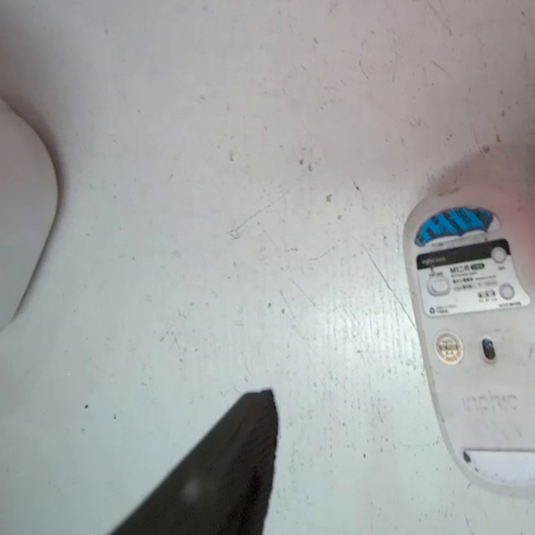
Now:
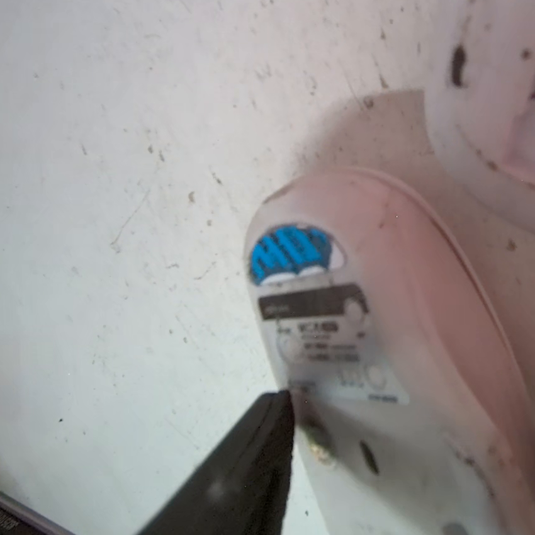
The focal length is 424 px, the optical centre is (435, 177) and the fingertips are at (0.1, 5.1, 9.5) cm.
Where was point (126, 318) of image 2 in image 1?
[222, 295]
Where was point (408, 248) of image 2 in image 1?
[529, 223]
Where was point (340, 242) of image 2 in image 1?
[498, 216]
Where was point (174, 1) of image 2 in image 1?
[357, 70]
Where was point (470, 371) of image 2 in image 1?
out of view
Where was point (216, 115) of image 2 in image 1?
[369, 144]
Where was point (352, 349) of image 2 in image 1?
[492, 277]
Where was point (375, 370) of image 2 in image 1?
[508, 288]
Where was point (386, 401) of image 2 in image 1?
[512, 306]
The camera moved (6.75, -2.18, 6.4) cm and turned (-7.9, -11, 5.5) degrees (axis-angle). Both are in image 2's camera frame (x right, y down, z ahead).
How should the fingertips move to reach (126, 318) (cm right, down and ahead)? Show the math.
In image 1: (222, 295)
Lens distortion: small
Without the rotation = (222, 295) rotated by (7.9, 11, -5.5) degrees = (329, 242)
Disparity in x = 329 − 126 = 203 px
Pixels from centre = 329 − 435 = -106 px
Depth = (focal length × move right − pixels from centre × move ahead) ÷ disparity = (424 × 6.75 − (-106) × 6.4) ÷ 203 = (2862 − (-678.4)) ÷ 203 = 3540.4 ÷ 203 = 17.4 cm
Right of the camera ≈ -12.7 cm
Down from the camera ≈ 5.4 cm
Offset = (right, down, depth) − fingertips = (-12.7, 5.4, 17.4) − (0.1, 5.1, 9.5) = (-12.8, 0.3, 7.9) cm
Between the fingers? no
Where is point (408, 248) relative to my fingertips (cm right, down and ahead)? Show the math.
In image 1: (529, 223)
Lens distortion: small
Without the rotation = (529, 223) rotated by (7.9, 11, -5.5) degrees = (620, 151)
Disparity in x = 620 − 408 = 212 px
Pixels from centre = 620 − 435 = 185 px
Depth = (focal length × move right − pixels from centre × move ahead) ÷ disparity = (424 × 6.75 − 185 × 6.4) ÷ 212 = (2862 − 1184) ÷ 212 = 1678 ÷ 212 = 7.9 cm
Right of the camera = (x − centre x) × depth ÷ focal length = (408 − 435) × 7.9 ÷ 424 = -0.5 cm
Down from the camera = (y − centre y) × depth ÷ focal length = (248 − 177) × 7.9 ÷ 424 = 1.3 cm
Offset = (right, down, depth) − fingertips = (-0.5, 1.3, 7.9) − (0.1, 5.1, 9.5) = (-0.6, -3.8, -1.6) cm
Between the fingers? no
